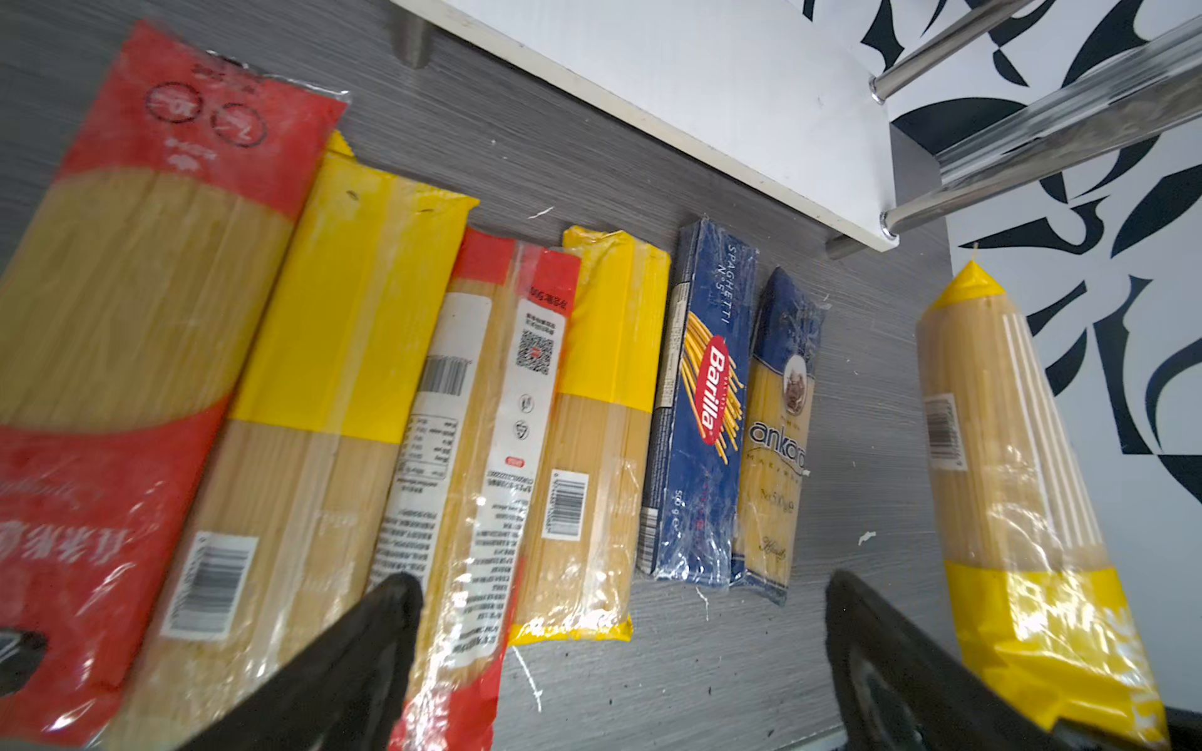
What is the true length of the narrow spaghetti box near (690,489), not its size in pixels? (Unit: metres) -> Around 0.264 m, longest side.
